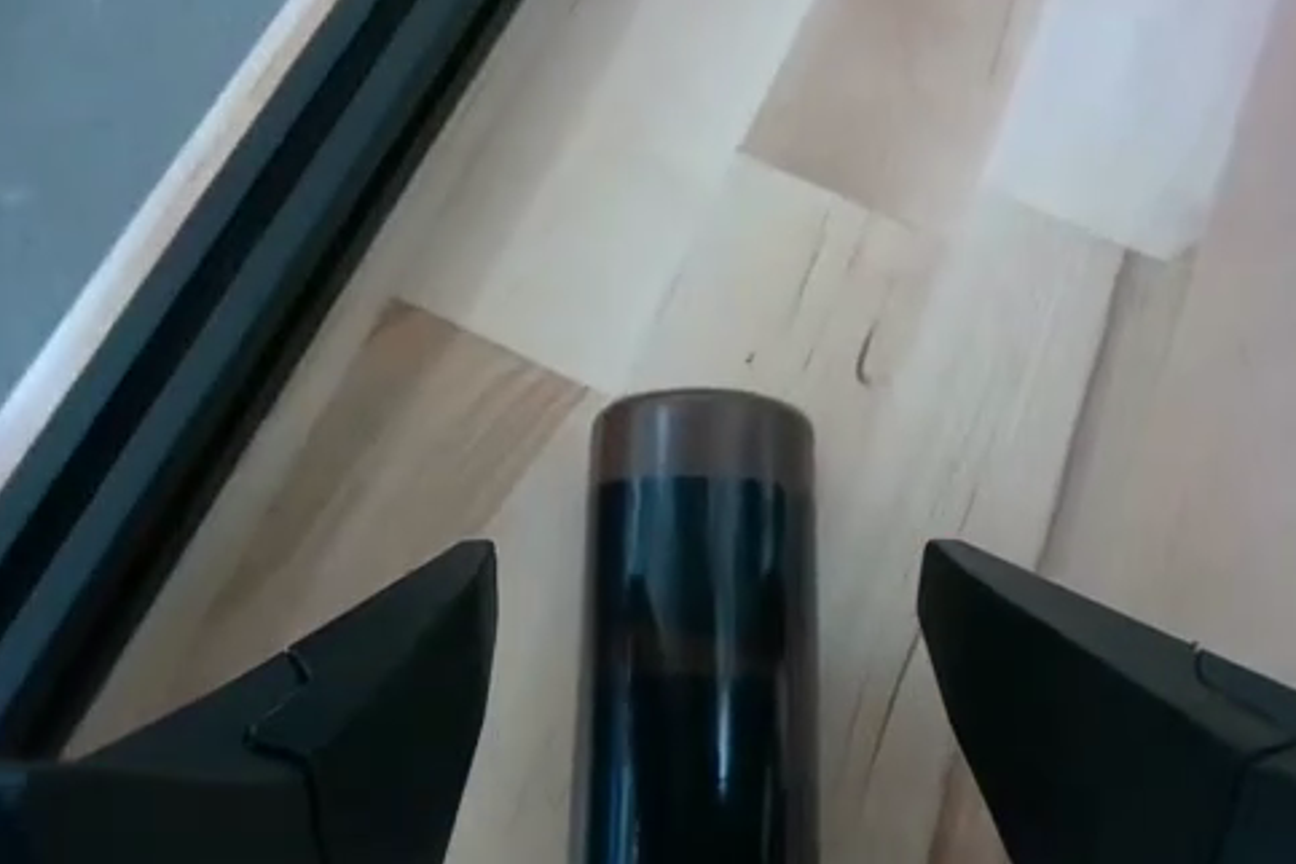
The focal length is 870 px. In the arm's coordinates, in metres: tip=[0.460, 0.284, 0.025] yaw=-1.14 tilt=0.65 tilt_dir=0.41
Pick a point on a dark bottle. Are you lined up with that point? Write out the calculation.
Dark bottle: at (696, 800)
Where the gripper would land if lowered vertically: (713, 575)
Gap right in the picture ≈ -0.004 m
Gap up in the picture ≈ -0.027 m
Picture right, in the arm's axes = (cos(yaw), sin(yaw)) = (cos(-1.14), sin(-1.14)) = (0.418, -0.909)
Picture up, in the arm's axes = (-sin(yaw), cos(yaw)) = (0.909, 0.418)
Move = gap right · picture right + gap up · picture up = -0.004 · (0.418, -0.909) + (-0.027) · (0.909, 0.418) = (-0.026, -0.008) m
New position = tip + move = (0.460, 0.284) + (-0.026, -0.008) = (0.434, 0.276) m
Distance to move = √((-0.026)² + (-0.008)²) = 0.027 m
Lined up (within 0.02 m)? 0.027 ≥ 0.02, so no
